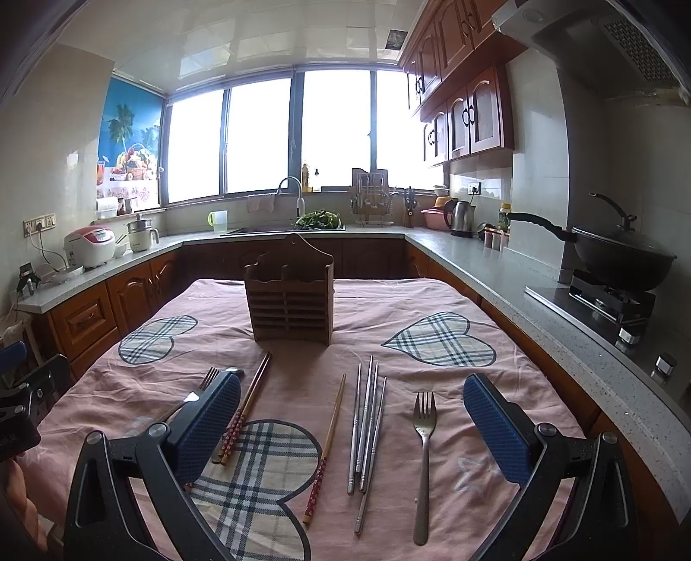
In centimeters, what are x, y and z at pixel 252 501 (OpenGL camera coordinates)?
(-9.1, -19.0, -17.9)

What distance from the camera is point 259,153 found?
6.483ft

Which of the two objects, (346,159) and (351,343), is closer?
(351,343)

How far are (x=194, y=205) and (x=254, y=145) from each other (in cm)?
74.2

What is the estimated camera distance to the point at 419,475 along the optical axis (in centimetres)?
21.2

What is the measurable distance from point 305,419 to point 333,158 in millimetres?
2159

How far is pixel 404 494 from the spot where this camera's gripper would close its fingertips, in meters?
0.168

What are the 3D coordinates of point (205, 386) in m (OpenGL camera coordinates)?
(-0.209, -0.129, -0.327)

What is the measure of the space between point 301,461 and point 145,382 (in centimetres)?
28.1

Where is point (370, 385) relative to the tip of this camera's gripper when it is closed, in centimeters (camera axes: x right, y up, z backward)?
(2.5, -8.6, -22.3)

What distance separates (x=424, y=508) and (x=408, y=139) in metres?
2.394

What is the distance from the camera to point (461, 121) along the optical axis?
112.5cm

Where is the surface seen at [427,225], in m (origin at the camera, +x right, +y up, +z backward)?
(0.568, 0.525, -1.884)

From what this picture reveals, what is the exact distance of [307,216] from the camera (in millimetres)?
1731

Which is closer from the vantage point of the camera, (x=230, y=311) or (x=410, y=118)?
(x=230, y=311)

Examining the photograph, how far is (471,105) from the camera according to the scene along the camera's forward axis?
961mm

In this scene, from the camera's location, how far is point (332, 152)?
1.994 m

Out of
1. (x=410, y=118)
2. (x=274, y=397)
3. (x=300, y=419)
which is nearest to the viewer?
(x=300, y=419)

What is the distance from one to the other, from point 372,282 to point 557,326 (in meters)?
0.521

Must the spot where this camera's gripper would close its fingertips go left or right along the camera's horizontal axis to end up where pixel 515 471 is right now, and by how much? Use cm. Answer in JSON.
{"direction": "right", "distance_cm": 5.0}

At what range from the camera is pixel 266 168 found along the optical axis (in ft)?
6.640

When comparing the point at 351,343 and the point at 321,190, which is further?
the point at 321,190

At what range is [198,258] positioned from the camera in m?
1.502

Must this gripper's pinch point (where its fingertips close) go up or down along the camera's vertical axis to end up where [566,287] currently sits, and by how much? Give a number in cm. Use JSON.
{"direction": "up", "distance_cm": 6.2}

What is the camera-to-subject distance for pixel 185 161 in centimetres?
192.2

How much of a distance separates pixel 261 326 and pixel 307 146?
2.021 metres

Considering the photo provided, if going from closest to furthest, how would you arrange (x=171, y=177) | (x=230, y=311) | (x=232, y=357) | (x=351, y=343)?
1. (x=232, y=357)
2. (x=351, y=343)
3. (x=230, y=311)
4. (x=171, y=177)
